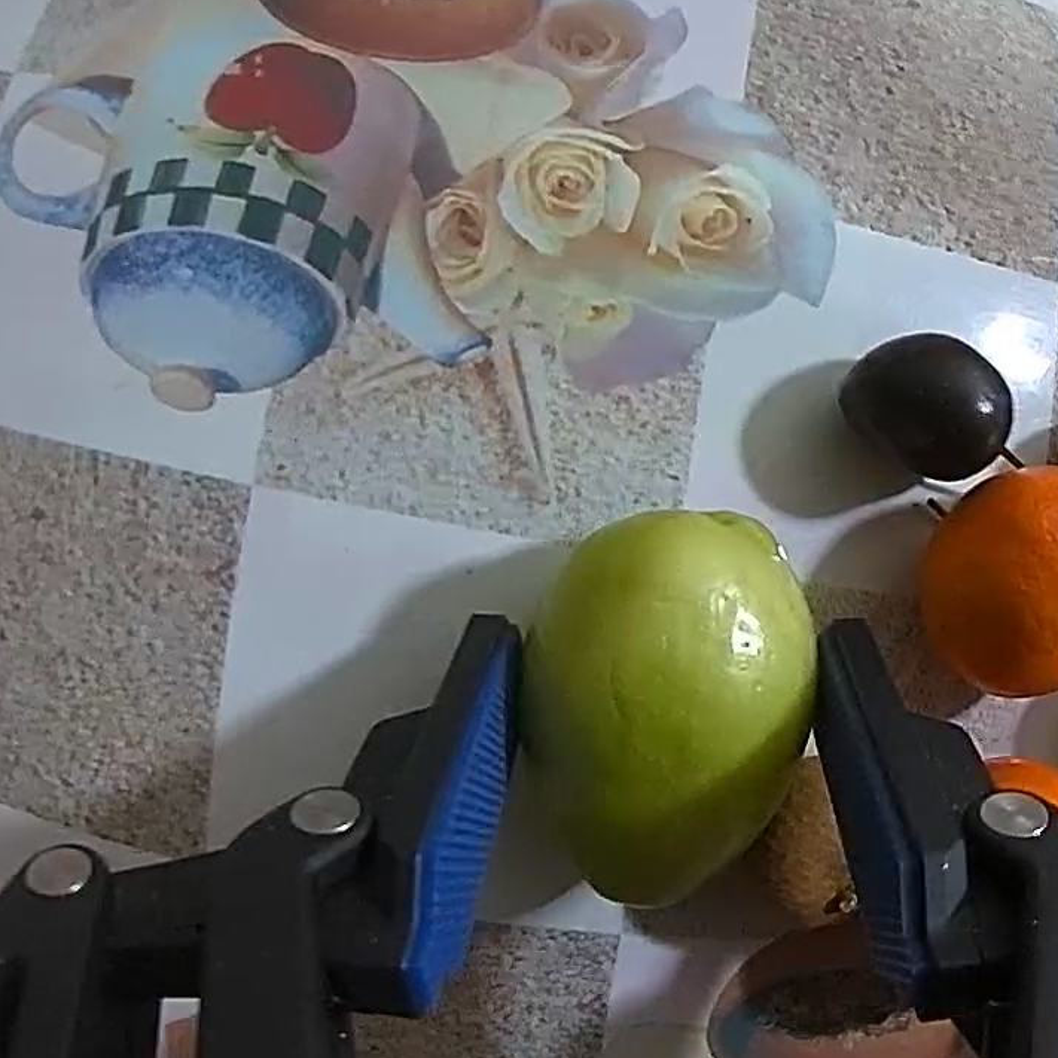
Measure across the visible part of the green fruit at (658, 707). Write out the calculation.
Actual size ≈ 3.5 cm
Edges: (520, 700), (811, 716)
Apparent size = √((811 - 520)² + (716 - 700)²) = 291 px
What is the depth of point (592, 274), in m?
0.141
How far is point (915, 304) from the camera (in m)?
0.152
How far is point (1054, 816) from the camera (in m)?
0.071
